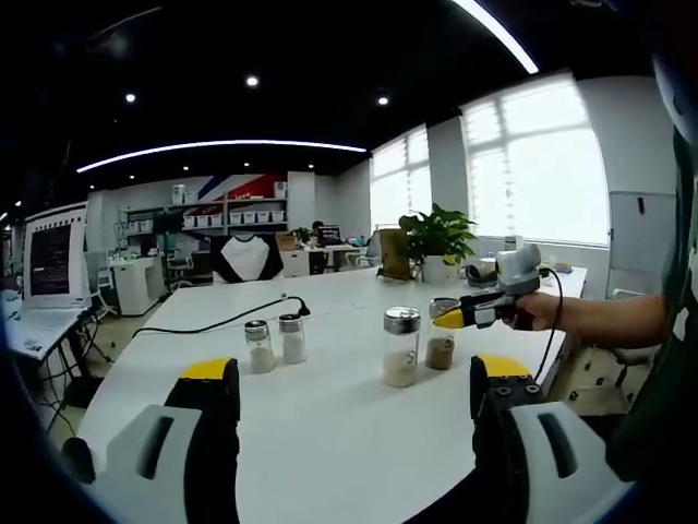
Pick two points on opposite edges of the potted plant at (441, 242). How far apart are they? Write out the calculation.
Actual span: about 29.1 cm
Endpoints: (431, 213), (453, 273)
Apparent span = sqrt((453 - 431)^2 + (273 - 213)^2) = 64 px
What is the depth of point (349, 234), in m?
5.451
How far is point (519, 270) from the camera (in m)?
0.279
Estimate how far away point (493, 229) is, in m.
2.260
